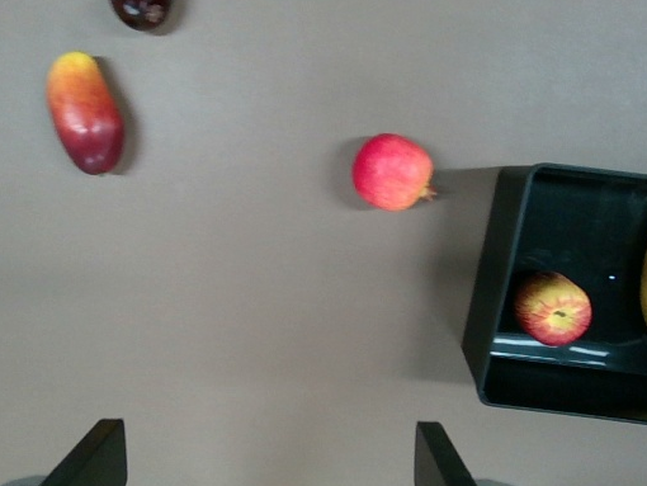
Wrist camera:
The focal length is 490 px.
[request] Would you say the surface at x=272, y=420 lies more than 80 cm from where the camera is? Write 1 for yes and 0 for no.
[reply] 0
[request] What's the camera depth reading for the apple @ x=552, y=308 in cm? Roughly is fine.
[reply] 51
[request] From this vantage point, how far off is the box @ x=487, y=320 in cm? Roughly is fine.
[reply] 50
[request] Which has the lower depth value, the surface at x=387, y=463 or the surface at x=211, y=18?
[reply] surface at x=211, y=18
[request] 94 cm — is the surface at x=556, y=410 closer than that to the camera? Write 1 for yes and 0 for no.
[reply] 1
